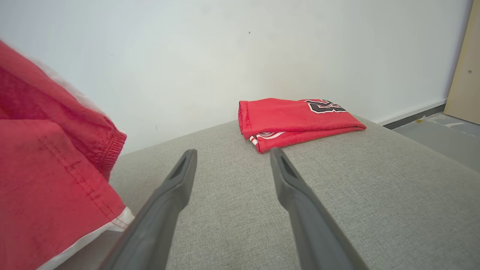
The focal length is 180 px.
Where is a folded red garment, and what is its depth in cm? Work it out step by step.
Position in the image: (296, 116)
Edge pixels: (239, 128), (355, 117)
Apparent size = sqrt((355 - 239)^2 + (128 - 117)^2) = 117 px
Actual size: about 21.9 cm
Depth = focal length * actual size / apparent size = 180 * 21.9 / 117 = 33.7 cm
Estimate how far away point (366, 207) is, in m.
0.201
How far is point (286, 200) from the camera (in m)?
0.083
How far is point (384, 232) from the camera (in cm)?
17.7
